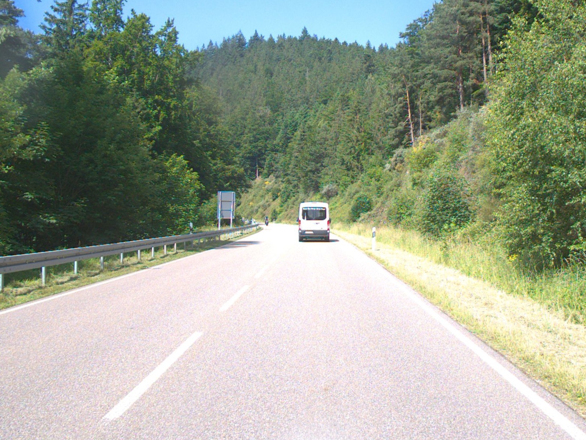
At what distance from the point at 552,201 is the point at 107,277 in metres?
11.0

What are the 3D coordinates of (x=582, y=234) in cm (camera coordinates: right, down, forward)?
(659, 31, 1444)

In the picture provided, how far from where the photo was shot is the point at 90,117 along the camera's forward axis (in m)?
28.9

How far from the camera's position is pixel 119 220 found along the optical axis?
95.2ft

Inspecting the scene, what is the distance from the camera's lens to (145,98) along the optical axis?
7063 centimetres

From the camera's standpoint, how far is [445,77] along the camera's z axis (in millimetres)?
75293

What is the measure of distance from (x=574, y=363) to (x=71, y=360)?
5.34 metres

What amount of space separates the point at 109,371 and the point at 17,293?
741cm

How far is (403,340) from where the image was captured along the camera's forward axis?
818 centimetres

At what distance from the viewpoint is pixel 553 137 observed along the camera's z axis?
13106 millimetres

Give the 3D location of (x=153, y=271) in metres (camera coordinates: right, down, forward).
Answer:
(-4.02, 1.43, 19.02)

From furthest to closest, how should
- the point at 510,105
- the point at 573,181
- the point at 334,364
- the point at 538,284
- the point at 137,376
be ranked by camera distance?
1. the point at 538,284
2. the point at 510,105
3. the point at 573,181
4. the point at 334,364
5. the point at 137,376

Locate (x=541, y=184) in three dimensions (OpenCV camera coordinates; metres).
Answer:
(5.43, -0.73, 13.88)

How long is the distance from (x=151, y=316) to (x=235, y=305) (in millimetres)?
1688

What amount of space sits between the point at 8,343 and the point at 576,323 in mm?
7894

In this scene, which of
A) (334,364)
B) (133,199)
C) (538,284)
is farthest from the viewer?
(133,199)

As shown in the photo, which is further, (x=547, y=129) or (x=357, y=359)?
(x=547, y=129)

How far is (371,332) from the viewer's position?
28.7ft

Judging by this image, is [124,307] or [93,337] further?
[124,307]

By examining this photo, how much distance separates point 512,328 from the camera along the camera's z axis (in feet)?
27.8

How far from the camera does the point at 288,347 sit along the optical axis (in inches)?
307

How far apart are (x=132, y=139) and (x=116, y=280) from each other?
19014 mm

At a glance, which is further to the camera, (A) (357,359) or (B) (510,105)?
(B) (510,105)
